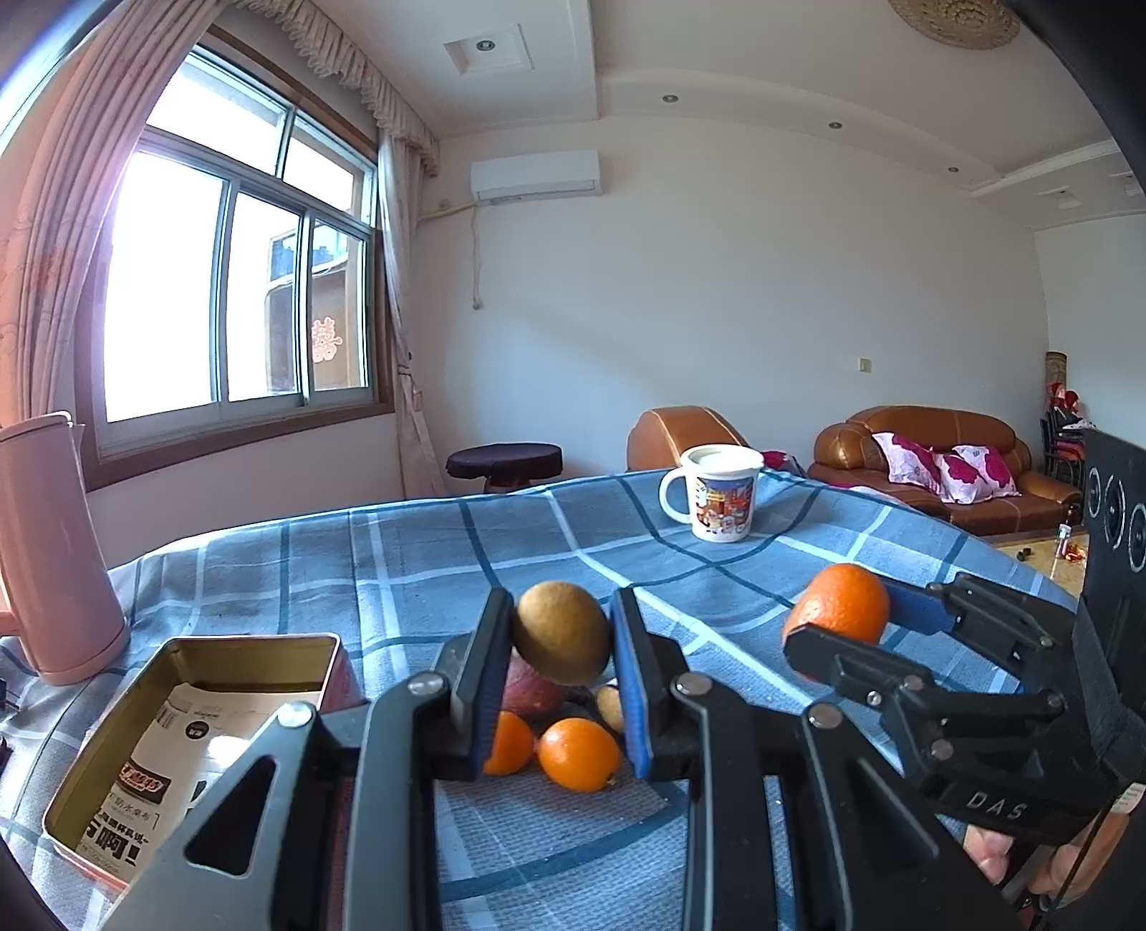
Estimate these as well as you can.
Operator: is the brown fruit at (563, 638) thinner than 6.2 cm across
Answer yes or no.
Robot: Yes.
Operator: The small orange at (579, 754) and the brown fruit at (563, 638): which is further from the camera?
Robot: The small orange.
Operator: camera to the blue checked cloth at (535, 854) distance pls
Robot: 13.8 cm.
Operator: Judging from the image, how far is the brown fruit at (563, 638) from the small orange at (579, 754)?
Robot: 11.1 cm.
